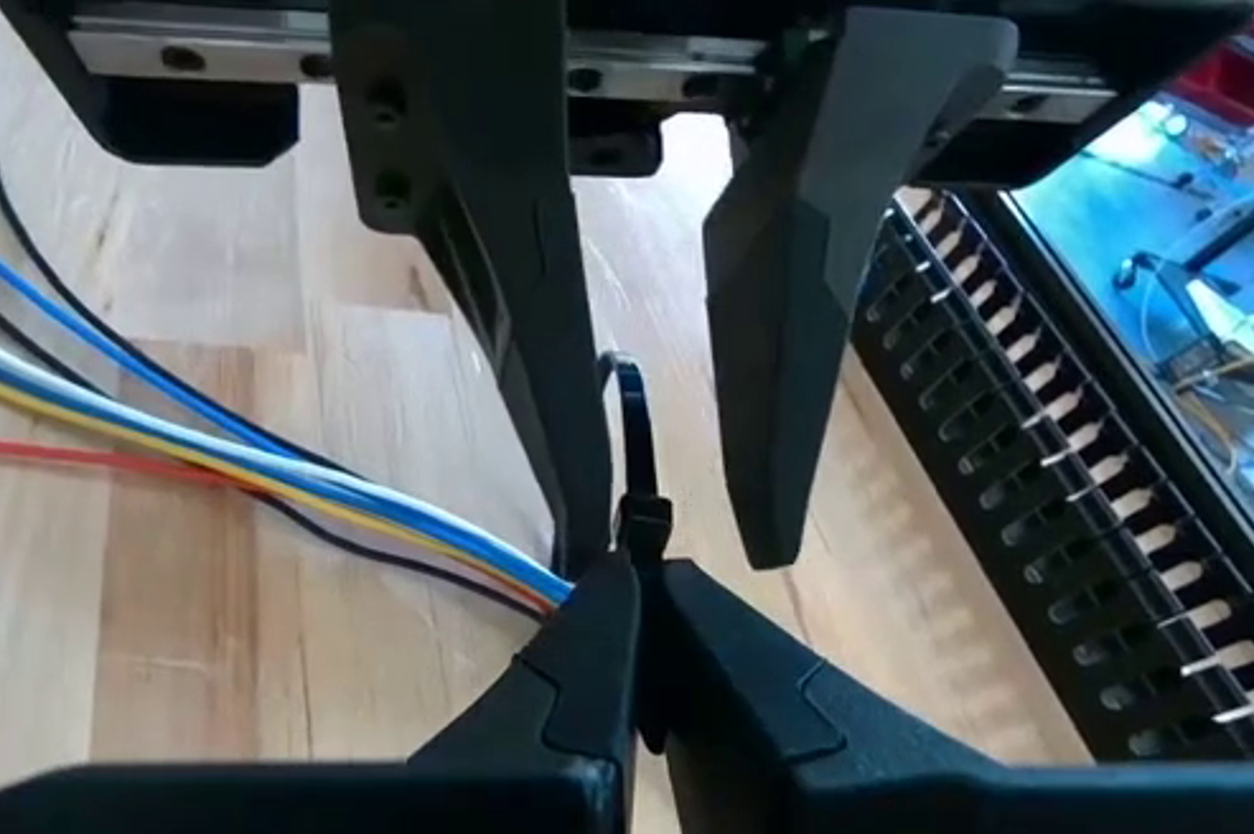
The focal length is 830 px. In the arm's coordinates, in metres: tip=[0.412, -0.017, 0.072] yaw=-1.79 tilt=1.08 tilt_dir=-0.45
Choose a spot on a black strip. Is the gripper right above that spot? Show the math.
Black strip: pixel (29, 347)
Spot straight below the gripper: (462, 781)
Offset right in the image ≈ -0.111 m
Offset up in the image ≈ 0.082 m
Image right, in the arm's axes = (cos(yaw), sin(yaw)) = (cos(-1.79), sin(-1.79)) = (-0.217, -0.976)
Image up, in the arm's axes = (-sin(yaw), cos(yaw)) = (0.976, -0.217)
Move = offset right × image right + offset up × image up = -0.111 × (-0.217, -0.976) + 0.082 × (0.976, -0.217) = (0.104, 0.091) m
Goal = tip + move = (0.412, -0.017) + (0.104, 0.091) = (0.516, 0.074) m
Length of the move = √(0.104² + 0.091²) = 0.138 m
Lined up (within 0.02 m)? 0.138 ≥ 0.02, so no
